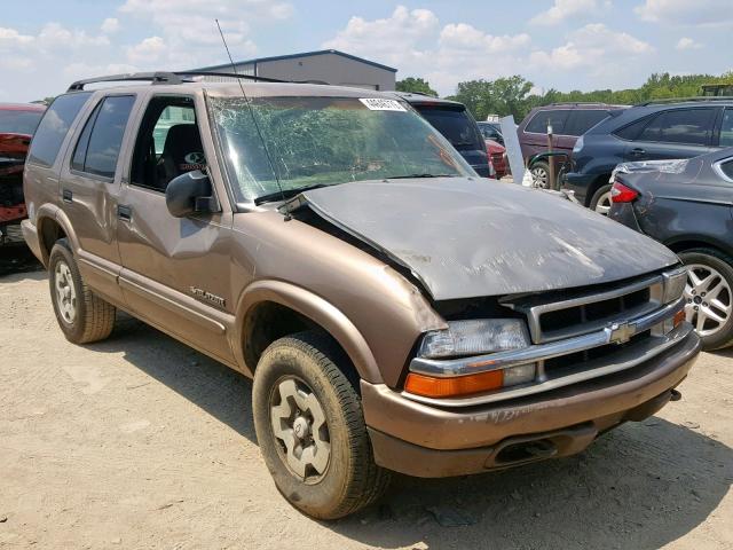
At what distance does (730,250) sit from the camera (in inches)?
194

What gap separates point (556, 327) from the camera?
2.69 m

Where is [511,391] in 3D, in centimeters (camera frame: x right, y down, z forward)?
(53, 43, 251)

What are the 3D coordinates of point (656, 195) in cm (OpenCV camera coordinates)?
(231, -63, 543)

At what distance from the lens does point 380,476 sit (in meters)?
2.83

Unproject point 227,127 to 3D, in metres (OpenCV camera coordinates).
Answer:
(-0.74, -0.78, 3.64)

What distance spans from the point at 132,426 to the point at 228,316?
113cm

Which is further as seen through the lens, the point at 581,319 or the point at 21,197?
the point at 21,197

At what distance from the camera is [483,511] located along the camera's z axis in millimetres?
3127

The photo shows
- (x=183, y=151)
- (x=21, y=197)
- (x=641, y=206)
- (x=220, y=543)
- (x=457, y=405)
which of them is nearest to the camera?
(x=457, y=405)

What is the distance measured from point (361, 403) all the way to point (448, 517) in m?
0.78

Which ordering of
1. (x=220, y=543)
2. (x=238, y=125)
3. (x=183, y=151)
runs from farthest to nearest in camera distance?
(x=183, y=151) > (x=238, y=125) > (x=220, y=543)

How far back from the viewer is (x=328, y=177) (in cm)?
362

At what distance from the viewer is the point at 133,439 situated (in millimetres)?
3857

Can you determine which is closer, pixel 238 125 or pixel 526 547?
pixel 526 547

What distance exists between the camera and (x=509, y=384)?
254cm

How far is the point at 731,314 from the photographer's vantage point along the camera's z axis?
4.94m

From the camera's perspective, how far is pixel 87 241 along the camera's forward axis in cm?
480

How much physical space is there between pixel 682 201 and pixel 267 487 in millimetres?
3842

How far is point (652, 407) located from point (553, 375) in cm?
68

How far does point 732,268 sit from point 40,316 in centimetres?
575

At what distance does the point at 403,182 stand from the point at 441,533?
5.72 ft

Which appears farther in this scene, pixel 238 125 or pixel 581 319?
pixel 238 125
